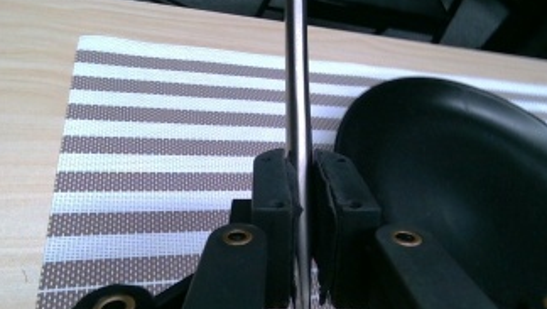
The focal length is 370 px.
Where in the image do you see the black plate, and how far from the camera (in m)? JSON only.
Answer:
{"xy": [488, 198], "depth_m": 0.230}

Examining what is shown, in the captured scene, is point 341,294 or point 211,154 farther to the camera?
point 211,154

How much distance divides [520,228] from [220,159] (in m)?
0.186

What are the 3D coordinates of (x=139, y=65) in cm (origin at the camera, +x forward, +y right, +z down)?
(23.0, -8.5, -5.6)

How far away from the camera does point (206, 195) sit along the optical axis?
18.7cm

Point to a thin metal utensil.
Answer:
[297, 63]

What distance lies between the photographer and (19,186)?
164 mm

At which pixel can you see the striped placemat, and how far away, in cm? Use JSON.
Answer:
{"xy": [167, 130], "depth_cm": 20.5}

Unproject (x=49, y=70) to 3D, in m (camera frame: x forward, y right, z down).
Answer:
(0.209, -0.130, -0.049)

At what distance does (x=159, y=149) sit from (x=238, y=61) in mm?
96

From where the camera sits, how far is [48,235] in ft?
0.507

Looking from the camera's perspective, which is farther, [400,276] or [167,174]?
[167,174]

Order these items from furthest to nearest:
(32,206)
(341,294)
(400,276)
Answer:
(32,206) > (341,294) > (400,276)

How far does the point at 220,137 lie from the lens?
212mm

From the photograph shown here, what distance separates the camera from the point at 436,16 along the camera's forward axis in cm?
90.2

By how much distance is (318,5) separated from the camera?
839 millimetres

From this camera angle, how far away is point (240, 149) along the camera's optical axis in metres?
0.211

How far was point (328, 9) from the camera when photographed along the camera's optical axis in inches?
33.50

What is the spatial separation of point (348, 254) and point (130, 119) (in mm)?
163

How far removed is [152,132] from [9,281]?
95 millimetres
